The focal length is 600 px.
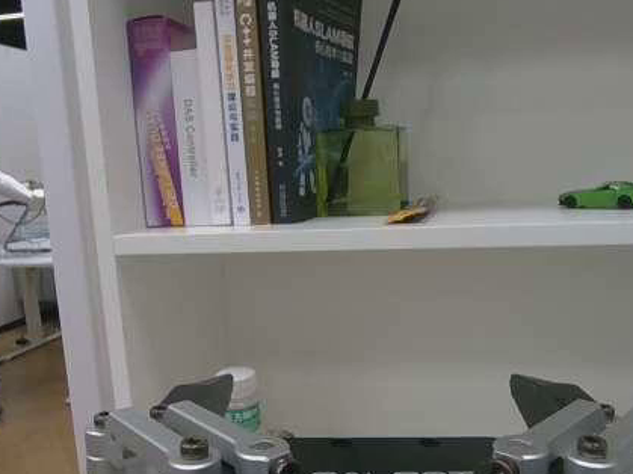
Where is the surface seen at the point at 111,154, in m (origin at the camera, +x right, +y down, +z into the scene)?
(-0.190, -0.076, 0.561)

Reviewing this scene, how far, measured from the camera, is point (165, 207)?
23.92 inches

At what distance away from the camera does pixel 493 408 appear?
28.89 inches

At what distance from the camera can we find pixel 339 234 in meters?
0.506

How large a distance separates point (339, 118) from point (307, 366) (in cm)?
32.7

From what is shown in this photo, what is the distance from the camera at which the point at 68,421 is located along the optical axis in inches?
108.38

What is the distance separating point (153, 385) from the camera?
61.7 centimetres

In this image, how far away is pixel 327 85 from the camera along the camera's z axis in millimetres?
641

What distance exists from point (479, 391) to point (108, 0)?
60.0cm

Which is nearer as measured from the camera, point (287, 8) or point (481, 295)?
point (287, 8)

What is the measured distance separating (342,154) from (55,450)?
7.887ft

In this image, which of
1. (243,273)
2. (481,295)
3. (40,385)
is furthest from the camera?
(40,385)

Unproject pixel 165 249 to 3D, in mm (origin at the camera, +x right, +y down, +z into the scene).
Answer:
(-137, 12, 547)

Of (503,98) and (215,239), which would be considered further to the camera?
(503,98)

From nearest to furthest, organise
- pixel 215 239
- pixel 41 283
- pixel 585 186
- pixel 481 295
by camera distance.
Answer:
pixel 215 239, pixel 585 186, pixel 481 295, pixel 41 283

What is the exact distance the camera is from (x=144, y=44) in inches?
23.17

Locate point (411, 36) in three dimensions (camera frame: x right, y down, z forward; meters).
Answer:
(0.112, -0.236, 0.699)

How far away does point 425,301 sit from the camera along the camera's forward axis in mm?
737

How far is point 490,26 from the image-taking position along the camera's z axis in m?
0.676

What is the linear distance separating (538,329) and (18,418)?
2.839 m

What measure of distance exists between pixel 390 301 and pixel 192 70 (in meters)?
0.363

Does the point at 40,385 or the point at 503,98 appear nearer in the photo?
the point at 503,98

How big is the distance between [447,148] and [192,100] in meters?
0.303
